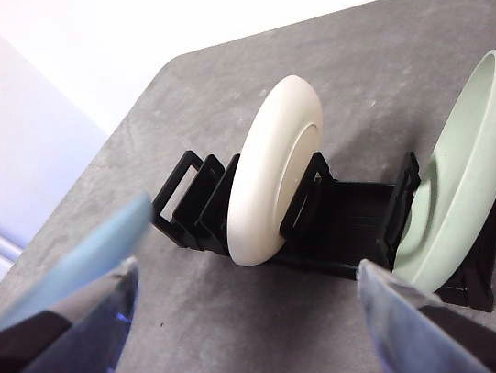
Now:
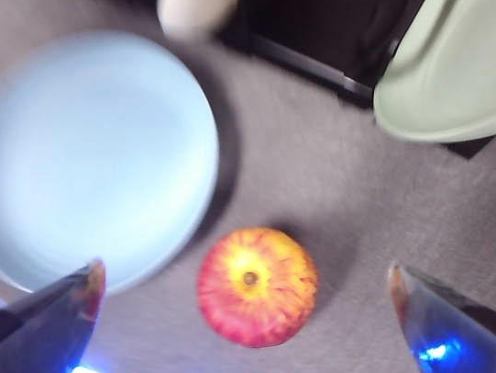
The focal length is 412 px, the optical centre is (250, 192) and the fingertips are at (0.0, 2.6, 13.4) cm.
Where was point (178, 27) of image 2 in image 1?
[242, 265]
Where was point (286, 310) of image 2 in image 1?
out of view
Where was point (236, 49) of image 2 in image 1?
[295, 269]
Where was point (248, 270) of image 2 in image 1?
out of view
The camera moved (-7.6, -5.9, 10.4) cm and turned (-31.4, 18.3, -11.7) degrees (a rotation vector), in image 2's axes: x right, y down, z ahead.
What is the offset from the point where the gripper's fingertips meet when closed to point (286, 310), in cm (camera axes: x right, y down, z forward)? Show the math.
In image 1: out of view, so can't triangulate
Depth by eye ≈ 21.7 cm
Right of the camera = (x − centre x) × depth / focal length = (286 − 250) × 21.7 / 412 = 1.9 cm
Down from the camera = (y − centre y) × depth / focal length = (310 − 192) × 21.7 / 412 = 6.2 cm
Offset = (right, down, depth) − fingertips = (1.9, 6.2, 21.7) − (0.0, 2.6, 13.4) = (1.9, 3.6, 8.3) cm
Between the fingers? no
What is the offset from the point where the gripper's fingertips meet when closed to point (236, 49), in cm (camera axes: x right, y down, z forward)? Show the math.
In image 1: (295, 269)
Lens distortion: small
Corrected for the turn = (295, 269) rotated by (31.4, -18.3, 11.7) degrees = (165, 28)
Shift in x = 165 − 236 = -71 px
Pixels from centre = 165 − 250 = -85 px
Depth = (focal length × move right − pixels from centre × move ahead) / shift = (412 × (-7.6) − (-85) × 10.4) / (-71) = (-3131.2 − (-884)) / (-71) = -2247.2 / (-71) = 31.7 cm
Right of the camera = (x − centre x) × depth / focal length = (236 − 250) × 31.7 / 412 = -1.1 cm
Down from the camera = (y − centre y) × depth / focal length = (49 − 192) × 31.7 / 412 = -11.0 cm
Offset = (right, down, depth) − fingertips = (-1.1, -11.0, 31.7) − (0.0, 2.6, 13.4) = (-1.1, -13.6, 18.3) cm
Between the fingers? no
